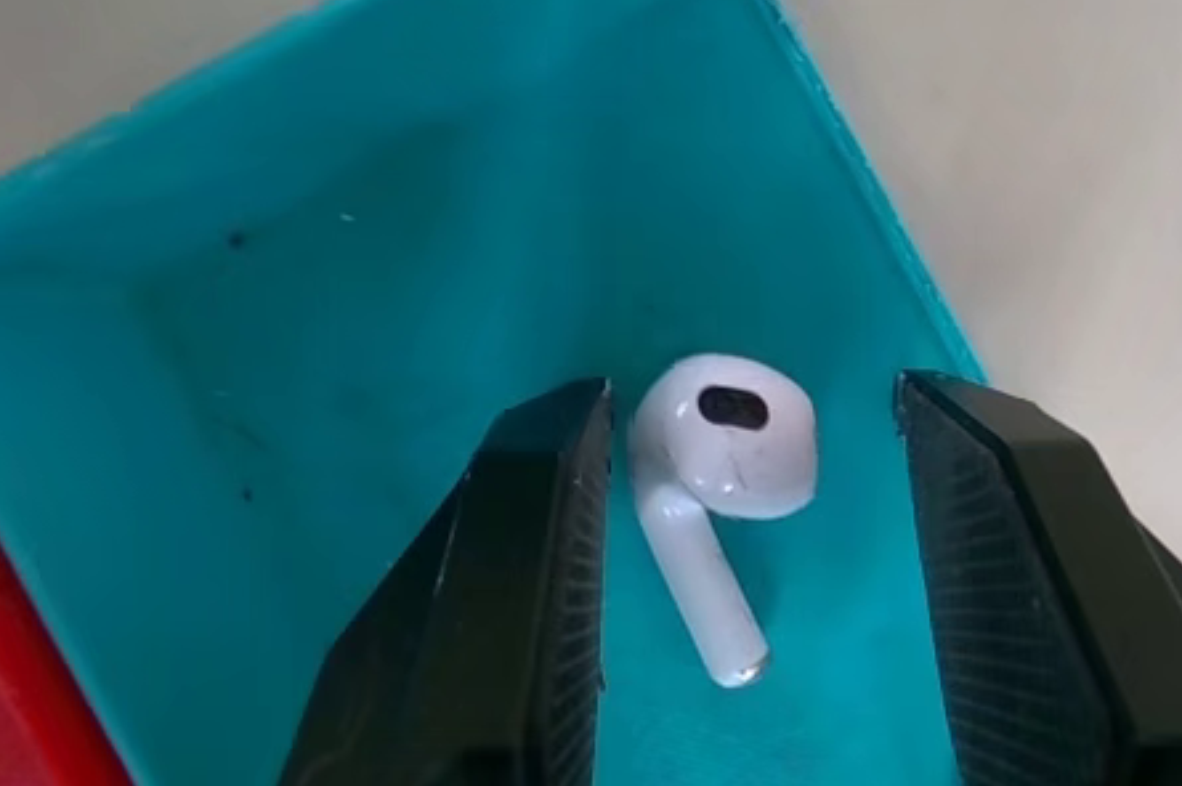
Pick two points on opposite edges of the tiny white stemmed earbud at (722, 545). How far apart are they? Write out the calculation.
True size: about 3.2 cm
Edge pixels: (722, 354), (722, 686)
Size in the image = 686 - 354 = 332 px
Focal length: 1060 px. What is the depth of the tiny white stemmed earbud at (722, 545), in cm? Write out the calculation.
Depth = focal length * true size / size in the image = 1060 * 3.2 / 332 = 10.2 cm
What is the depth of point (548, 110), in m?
0.11
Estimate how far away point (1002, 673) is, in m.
0.07
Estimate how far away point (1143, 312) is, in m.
0.11
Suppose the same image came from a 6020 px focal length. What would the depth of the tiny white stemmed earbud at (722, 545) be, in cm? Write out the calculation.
Depth = focal length * true size / size in the image = 6020 * 3.2 / 332 = 58.0 cm
